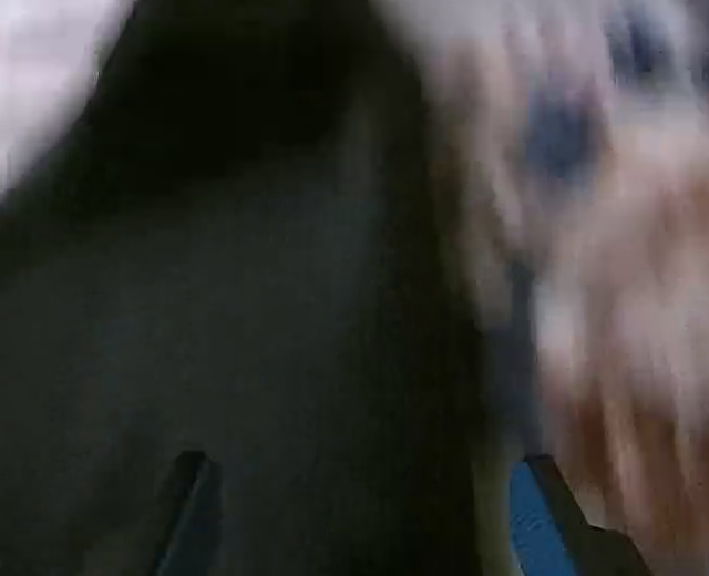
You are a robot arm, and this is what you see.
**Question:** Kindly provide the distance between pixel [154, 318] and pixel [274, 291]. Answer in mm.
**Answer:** 38

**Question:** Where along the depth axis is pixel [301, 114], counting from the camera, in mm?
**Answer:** 158

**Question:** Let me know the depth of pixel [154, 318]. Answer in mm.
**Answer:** 172

